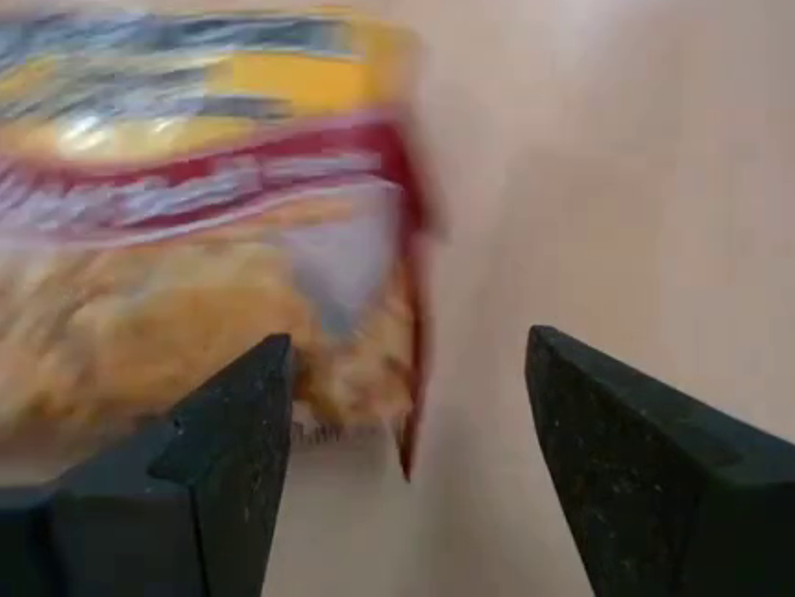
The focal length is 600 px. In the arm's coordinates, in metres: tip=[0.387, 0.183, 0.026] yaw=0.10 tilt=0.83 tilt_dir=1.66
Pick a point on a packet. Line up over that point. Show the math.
Packet: at (115, 198)
Spot straight below the gripper: (404, 376)
Gap right in the picture ≈ -0.056 m
Gap up in the picture ≈ 0.031 m
Picture right, in the arm's axes = (cos(yaw), sin(yaw)) = (cos(0.10), sin(0.10)) = (0.995, 0.100)
Picture up, in the arm's axes = (-sin(yaw), cos(yaw)) = (-0.100, 0.995)
Move = gap right × picture right + gap up × picture up = -0.056 × (0.995, 0.100) + 0.031 × (-0.100, 0.995) = (-0.059, 0.025) m
Goal = tip + move = (0.387, 0.183) + (-0.059, 0.025) = (0.328, 0.208) m
Distance to move = √((-0.059)² + 0.025²) = 0.064 m
Already lined up (within 0.02 m)? 0.064 ≥ 0.02, so no
